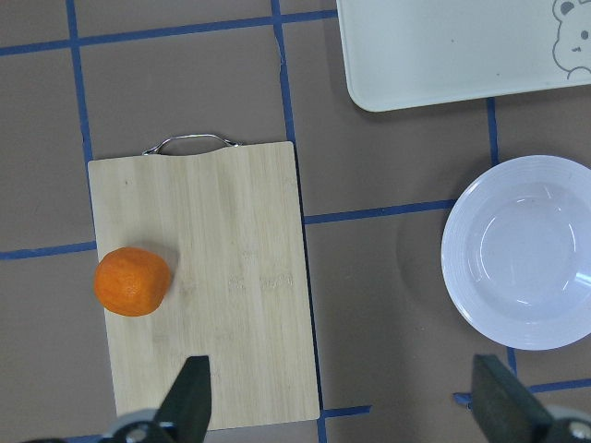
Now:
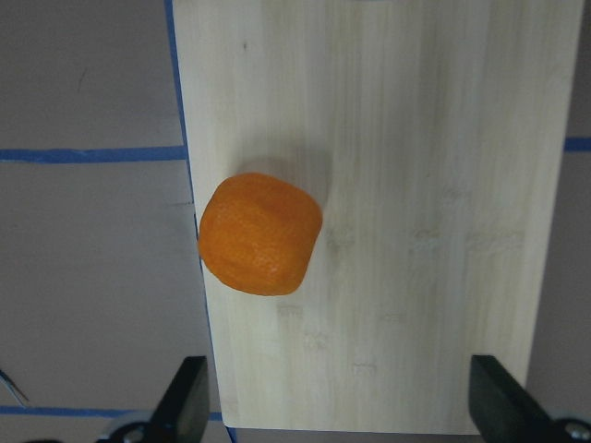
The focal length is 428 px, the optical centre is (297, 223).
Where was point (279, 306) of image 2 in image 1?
[153, 337]
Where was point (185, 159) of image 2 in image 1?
[95, 248]
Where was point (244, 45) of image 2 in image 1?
[126, 183]
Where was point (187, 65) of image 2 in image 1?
[96, 195]
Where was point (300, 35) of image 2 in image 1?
[155, 177]
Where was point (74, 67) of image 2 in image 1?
[33, 201]
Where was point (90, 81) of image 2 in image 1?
[41, 208]
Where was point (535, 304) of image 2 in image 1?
[309, 317]
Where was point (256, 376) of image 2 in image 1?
[141, 391]
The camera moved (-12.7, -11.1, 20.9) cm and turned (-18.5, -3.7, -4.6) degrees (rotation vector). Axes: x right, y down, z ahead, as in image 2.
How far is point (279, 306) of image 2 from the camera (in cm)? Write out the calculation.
Match in image 1: (153, 337)
Lens distortion: small
With the camera's turn undone = (153, 337) rotated by (18.5, 3.7, 4.6) degrees = (184, 185)
Shift in y = 185 − 306 = -121 px
Pixels from centre = 185 − 223 = -38 px
Depth = (focal length × move down − pixels from centre × move ahead) / shift = (428 × (-11.1) − (-38) × 20.9) / (-121) = (-4750.8 − (-794.2)) / (-121) = -3956.6 / (-121) = 32.7 cm
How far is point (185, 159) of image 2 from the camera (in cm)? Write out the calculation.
Match in image 1: (95, 248)
Lens distortion: small
With the camera's turn undone = (95, 248) rotated by (18.5, 3.7, 4.6) degrees = (125, 93)
Shift in y = 93 − 159 = -66 px
Pixels from centre = 93 − 223 = -130 px
Depth = (focal length × move down − pixels from centre × move ahead) / shift = (428 × (-11.1) − (-130) × 20.9) / (-66) = (-4750.8 − (-2717)) / (-66) = -2033.8 / (-66) = 30.8 cm
